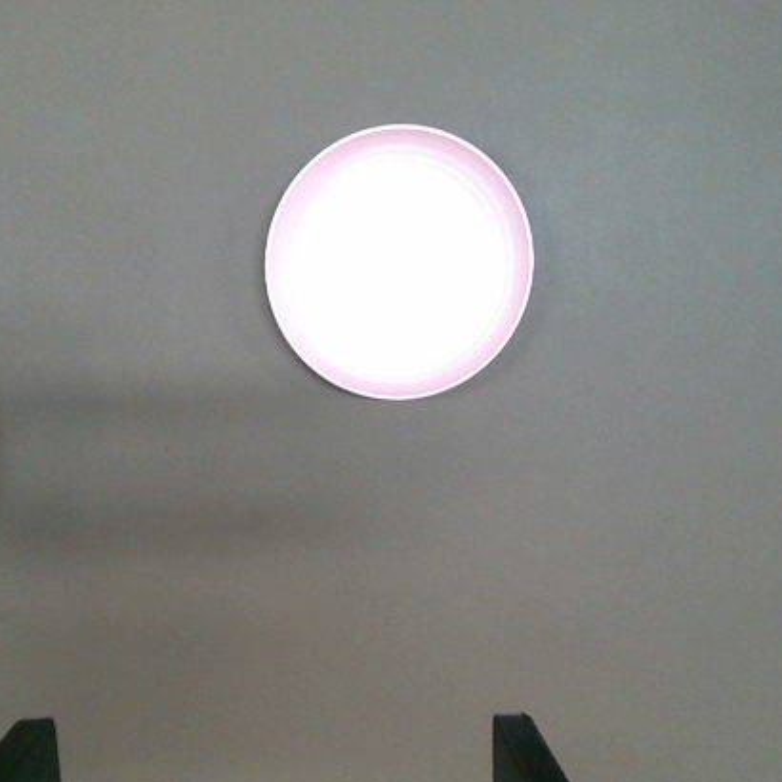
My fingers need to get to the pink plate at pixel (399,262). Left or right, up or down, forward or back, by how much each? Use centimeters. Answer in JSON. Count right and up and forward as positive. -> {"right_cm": 7.1, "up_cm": 16.2, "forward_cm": 41.1}
